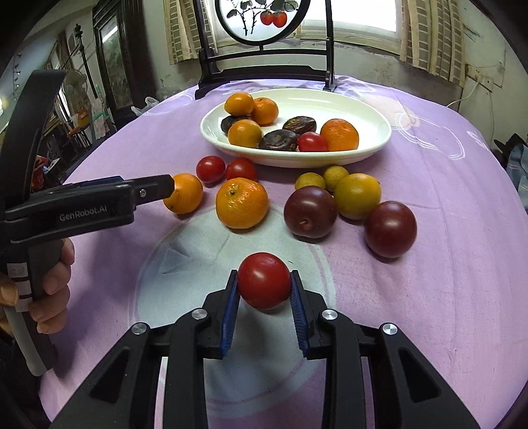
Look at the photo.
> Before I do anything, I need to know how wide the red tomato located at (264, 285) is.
The physical width of the red tomato located at (264, 285) comes out to 1.1 in.
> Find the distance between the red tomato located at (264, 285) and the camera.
The image puts the red tomato located at (264, 285) at a depth of 4.0 in.
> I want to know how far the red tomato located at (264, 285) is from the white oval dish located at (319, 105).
Measured in 3D, the distance from the red tomato located at (264, 285) to the white oval dish located at (319, 105) is 12.6 in.
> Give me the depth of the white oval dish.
The scene depth at the white oval dish is 11.7 in.
